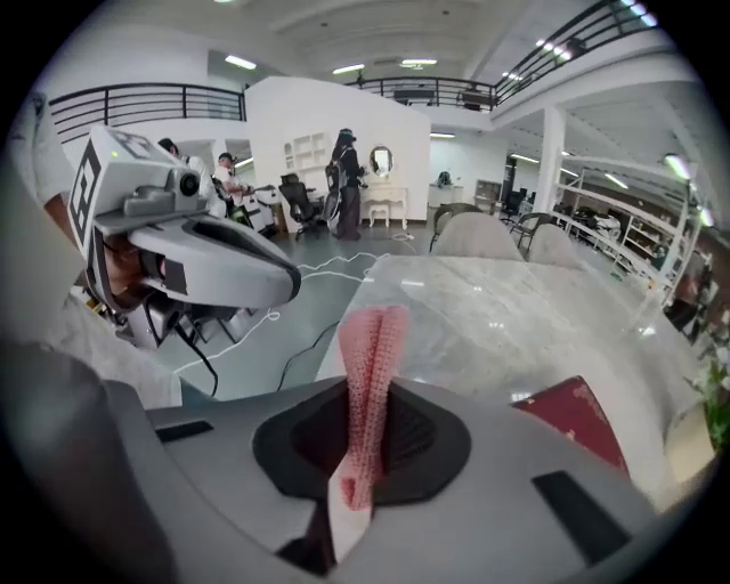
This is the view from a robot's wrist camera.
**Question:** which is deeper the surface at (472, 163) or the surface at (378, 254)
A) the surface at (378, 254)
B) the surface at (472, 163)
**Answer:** B

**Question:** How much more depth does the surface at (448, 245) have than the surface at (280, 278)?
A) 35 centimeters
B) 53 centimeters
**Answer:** B

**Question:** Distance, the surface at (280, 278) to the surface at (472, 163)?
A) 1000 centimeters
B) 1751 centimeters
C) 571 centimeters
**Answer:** C

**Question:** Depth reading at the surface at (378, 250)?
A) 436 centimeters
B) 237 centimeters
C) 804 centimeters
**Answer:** B

